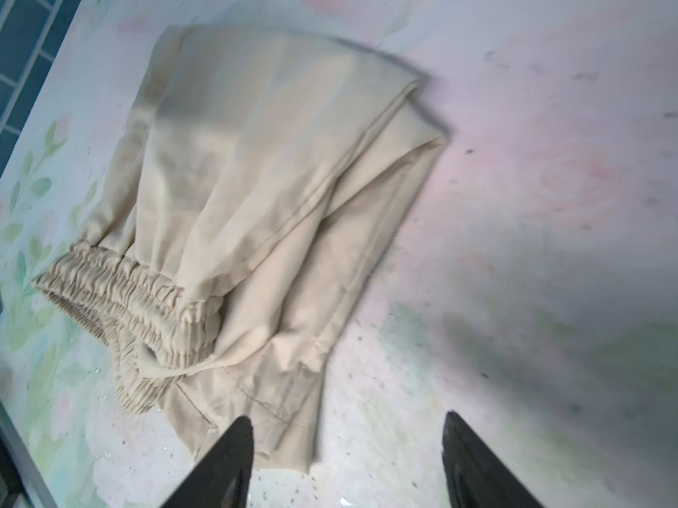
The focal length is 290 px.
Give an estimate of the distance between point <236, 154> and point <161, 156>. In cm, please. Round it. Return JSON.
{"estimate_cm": 6}
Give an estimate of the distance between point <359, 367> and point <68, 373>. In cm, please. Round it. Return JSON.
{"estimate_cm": 31}
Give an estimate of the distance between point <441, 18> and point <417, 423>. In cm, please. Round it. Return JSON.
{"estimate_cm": 25}
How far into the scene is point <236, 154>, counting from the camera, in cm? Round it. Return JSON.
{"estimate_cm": 19}
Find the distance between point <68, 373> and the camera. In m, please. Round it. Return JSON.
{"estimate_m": 0.29}
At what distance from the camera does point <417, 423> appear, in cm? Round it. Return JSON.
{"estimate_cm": 16}
